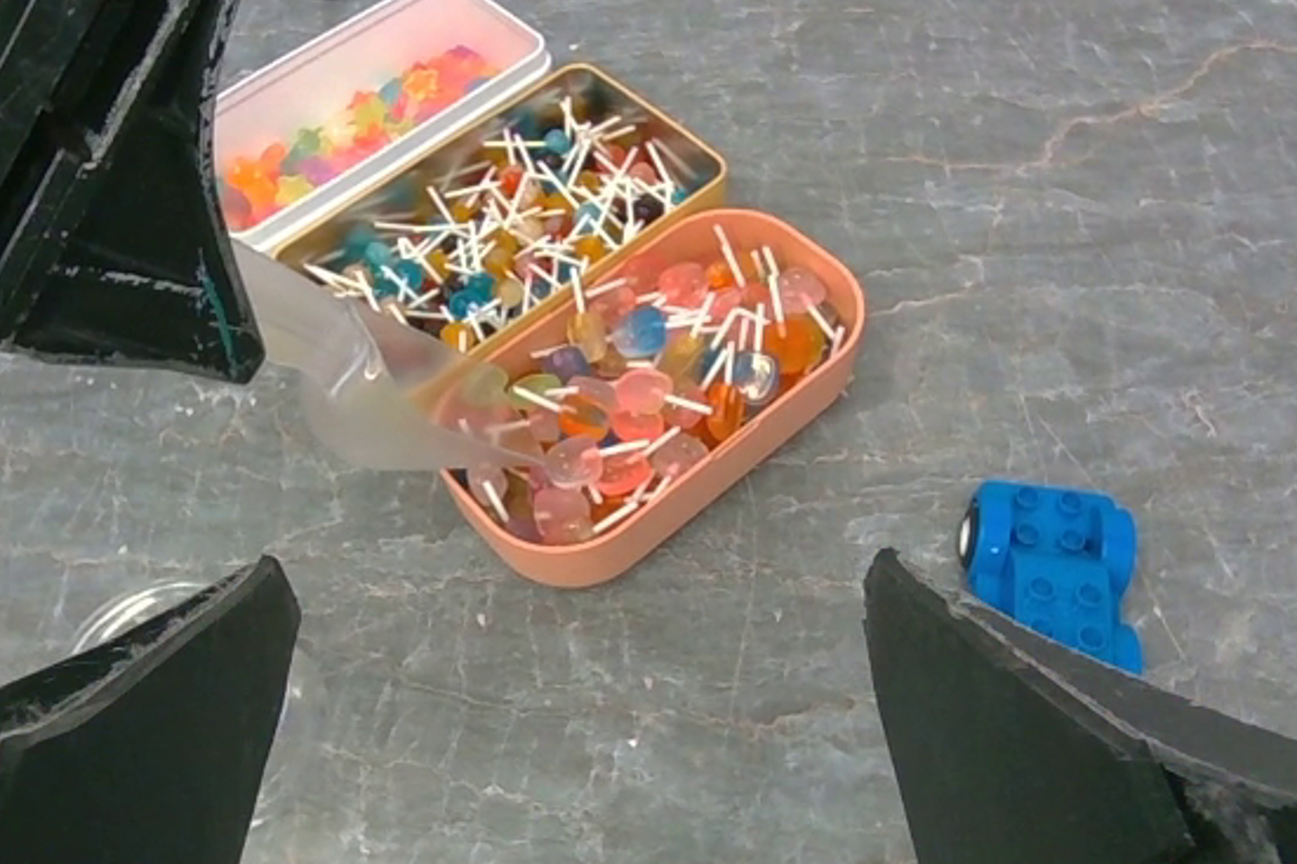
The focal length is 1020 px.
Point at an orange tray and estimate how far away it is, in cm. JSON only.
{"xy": [566, 566], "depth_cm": 38.6}
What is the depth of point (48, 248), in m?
0.214
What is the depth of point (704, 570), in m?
0.415
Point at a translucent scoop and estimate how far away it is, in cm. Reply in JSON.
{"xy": [387, 373], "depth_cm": 32.8}
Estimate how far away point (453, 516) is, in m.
0.441
